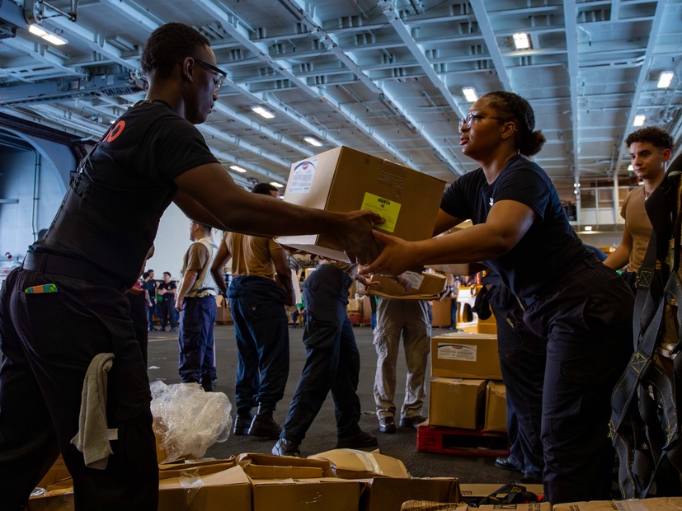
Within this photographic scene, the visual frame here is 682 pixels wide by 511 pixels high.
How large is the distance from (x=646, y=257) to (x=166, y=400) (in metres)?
2.08

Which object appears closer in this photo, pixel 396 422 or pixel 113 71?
pixel 396 422

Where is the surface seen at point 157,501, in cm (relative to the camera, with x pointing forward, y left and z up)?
(148, 45, -60)

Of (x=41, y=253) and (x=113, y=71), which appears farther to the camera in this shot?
(x=113, y=71)

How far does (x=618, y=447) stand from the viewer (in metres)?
1.84

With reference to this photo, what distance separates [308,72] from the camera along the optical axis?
11.6 m

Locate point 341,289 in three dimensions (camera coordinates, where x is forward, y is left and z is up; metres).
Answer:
(3.65, 0.00, -0.21)

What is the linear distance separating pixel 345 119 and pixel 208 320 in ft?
34.5

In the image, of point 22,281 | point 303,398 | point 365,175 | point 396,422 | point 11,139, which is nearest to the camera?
point 22,281

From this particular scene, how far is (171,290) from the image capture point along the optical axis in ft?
49.7

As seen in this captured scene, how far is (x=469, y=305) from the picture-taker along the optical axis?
932 centimetres

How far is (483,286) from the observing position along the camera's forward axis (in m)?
3.61

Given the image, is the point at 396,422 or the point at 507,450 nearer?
the point at 507,450

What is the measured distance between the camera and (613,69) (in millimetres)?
12250

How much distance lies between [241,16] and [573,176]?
53.3 ft

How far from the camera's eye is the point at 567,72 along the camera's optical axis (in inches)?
479

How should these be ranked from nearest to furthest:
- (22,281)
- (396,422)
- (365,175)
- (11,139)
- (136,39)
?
(22,281) → (365,175) → (396,422) → (136,39) → (11,139)

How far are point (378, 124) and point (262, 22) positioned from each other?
631 cm

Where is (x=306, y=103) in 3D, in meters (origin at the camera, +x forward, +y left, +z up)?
(14.29, 0.82, 3.60)

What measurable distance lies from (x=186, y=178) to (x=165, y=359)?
7396 mm

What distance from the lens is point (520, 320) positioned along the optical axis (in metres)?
3.04

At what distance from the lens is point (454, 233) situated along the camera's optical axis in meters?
1.88

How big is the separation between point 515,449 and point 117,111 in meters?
14.4
